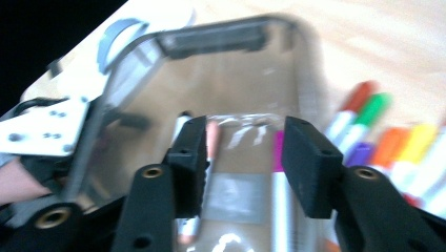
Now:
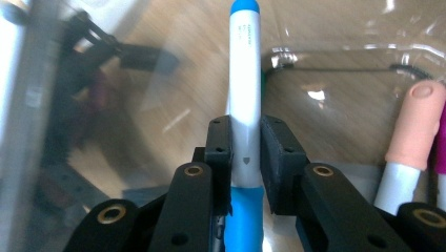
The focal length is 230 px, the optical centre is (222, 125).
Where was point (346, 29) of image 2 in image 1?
[240, 107]
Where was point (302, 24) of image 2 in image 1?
[219, 104]
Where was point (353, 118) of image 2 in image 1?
[243, 151]
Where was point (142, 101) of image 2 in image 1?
[128, 146]
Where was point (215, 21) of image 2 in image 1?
[175, 102]
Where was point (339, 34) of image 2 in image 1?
[236, 109]
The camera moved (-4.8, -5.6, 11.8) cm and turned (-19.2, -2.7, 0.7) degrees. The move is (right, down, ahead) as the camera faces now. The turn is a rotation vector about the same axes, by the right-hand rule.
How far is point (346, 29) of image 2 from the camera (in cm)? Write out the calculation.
In image 1: (240, 107)
Lens distortion: small
Without the rotation = (240, 107) rotated by (19.2, 2.7, -0.7) degrees = (252, 24)
Shift in x = 252 − 346 = -94 px
Pixels from centre = 252 − 222 = 30 px
Depth = (focal length × move right − pixels from centre × move ahead) ÷ shift = (230 × (-4.8) − 30 × 11.8) ÷ (-94) = (-1104 − 354) ÷ (-94) = -1458 ÷ (-94) = 15.5 cm
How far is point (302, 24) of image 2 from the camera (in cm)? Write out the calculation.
In image 1: (219, 104)
Lens distortion: small
Without the rotation = (219, 104) rotated by (19.2, 2.7, -0.7) degrees = (229, 21)
Shift in x = 229 − 302 = -73 px
Pixels from centre = 229 − 222 = 7 px
Depth = (focal length × move right − pixels from centre × move ahead) ÷ shift = (230 × (-4.8) − 7 × 11.8) ÷ (-73) = (-1104 − 82.6) ÷ (-73) = -1186.6 ÷ (-73) = 16.3 cm
